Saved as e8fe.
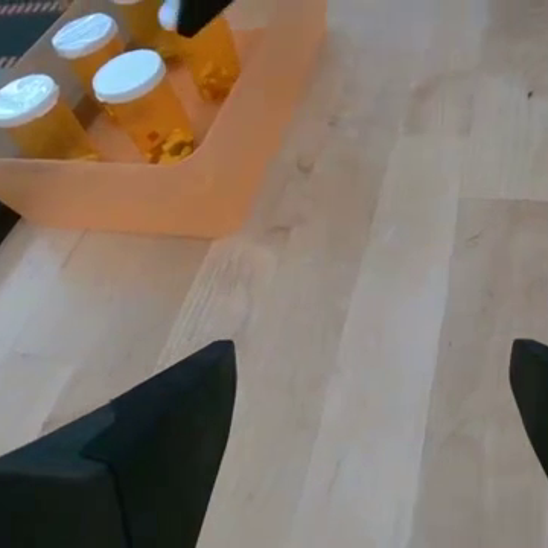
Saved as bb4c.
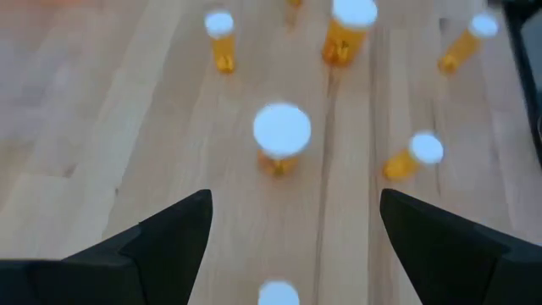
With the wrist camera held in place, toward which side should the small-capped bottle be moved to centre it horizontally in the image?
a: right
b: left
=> b
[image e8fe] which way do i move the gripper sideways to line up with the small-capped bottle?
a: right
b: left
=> b
